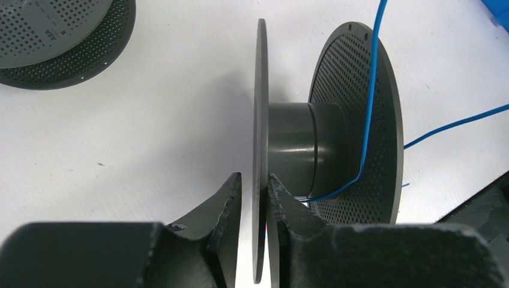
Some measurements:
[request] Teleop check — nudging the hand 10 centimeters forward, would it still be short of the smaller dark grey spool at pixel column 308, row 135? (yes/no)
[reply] no
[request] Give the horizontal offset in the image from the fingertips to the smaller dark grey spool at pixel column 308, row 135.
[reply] right by 3.8 centimeters
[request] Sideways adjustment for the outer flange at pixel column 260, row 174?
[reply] right by 0.3 centimeters
